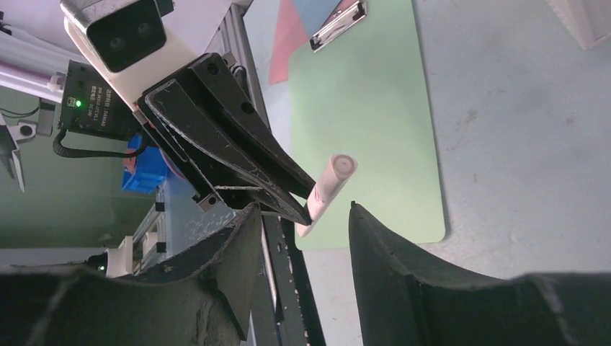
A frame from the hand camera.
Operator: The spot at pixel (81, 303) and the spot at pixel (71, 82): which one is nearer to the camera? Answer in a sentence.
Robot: In this photo, of the spot at pixel (81, 303) and the spot at pixel (71, 82), the one closer to the camera is the spot at pixel (81, 303).
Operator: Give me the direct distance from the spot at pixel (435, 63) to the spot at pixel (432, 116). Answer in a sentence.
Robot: The 3D distance between the spot at pixel (435, 63) and the spot at pixel (432, 116) comes to 5.5 cm.
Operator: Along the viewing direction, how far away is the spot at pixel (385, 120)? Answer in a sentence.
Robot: The spot at pixel (385, 120) lies at roughly 34.9 cm from the camera.
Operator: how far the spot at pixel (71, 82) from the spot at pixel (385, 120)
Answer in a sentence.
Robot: The spot at pixel (71, 82) and the spot at pixel (385, 120) are 28.9 cm apart.
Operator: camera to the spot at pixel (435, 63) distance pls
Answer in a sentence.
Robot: The depth of the spot at pixel (435, 63) is 31.1 cm.
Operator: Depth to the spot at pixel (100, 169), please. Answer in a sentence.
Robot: From where the picture was taken, the spot at pixel (100, 169) is about 156.0 cm away.
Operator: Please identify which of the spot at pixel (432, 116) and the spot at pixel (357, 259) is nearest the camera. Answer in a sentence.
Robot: Measured from the camera, the closer of the spot at pixel (432, 116) and the spot at pixel (357, 259) is the spot at pixel (357, 259).
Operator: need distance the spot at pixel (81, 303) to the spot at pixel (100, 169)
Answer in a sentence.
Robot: The estimated distance from the spot at pixel (100, 169) to the spot at pixel (81, 303) is 184.0 cm.
